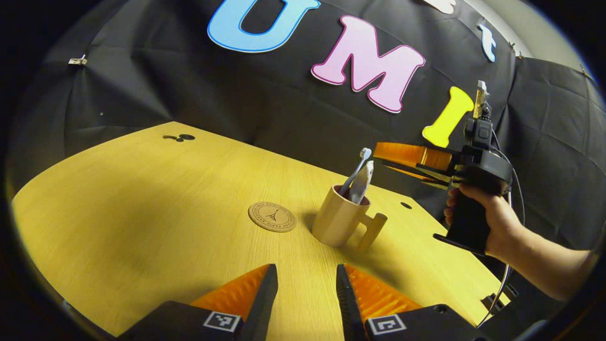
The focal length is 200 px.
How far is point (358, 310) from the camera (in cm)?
8.3
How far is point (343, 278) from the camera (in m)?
0.120
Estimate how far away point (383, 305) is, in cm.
8.6
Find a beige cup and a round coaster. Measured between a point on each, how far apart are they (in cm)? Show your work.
Beige cup: pixel (337, 221), depth ≈ 33.2 cm
Round coaster: pixel (272, 217), depth ≈ 35.5 cm
Gap across the image ≈ 11.5 cm
Depth gap = 35.5 − 33.2 = 2.3 cm
Distance = √(gap across the image² + depth gap²) = √(11.5² + 2.3²) = 11.7 cm
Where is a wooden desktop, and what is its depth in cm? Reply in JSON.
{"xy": [159, 210], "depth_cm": 24.0}
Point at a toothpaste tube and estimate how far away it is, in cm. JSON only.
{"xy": [362, 184], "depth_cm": 32.8}
